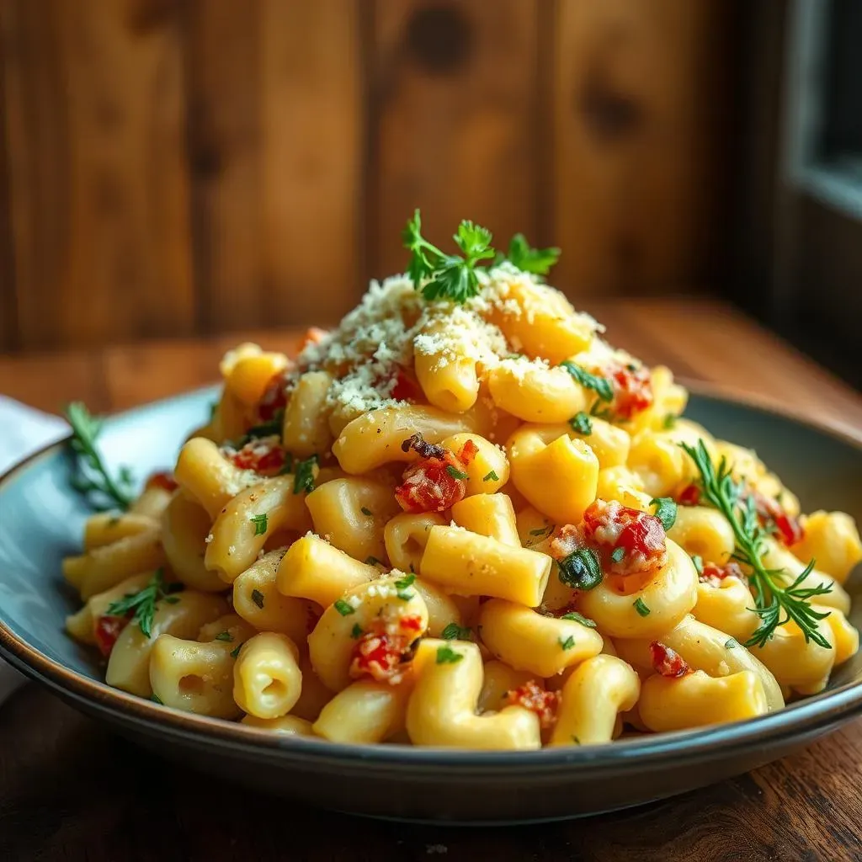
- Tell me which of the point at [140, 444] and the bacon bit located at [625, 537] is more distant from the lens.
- the point at [140, 444]
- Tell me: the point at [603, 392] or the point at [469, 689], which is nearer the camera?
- the point at [469, 689]
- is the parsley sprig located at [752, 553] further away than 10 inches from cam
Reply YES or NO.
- YES
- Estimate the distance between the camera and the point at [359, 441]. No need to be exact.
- ~18 inches
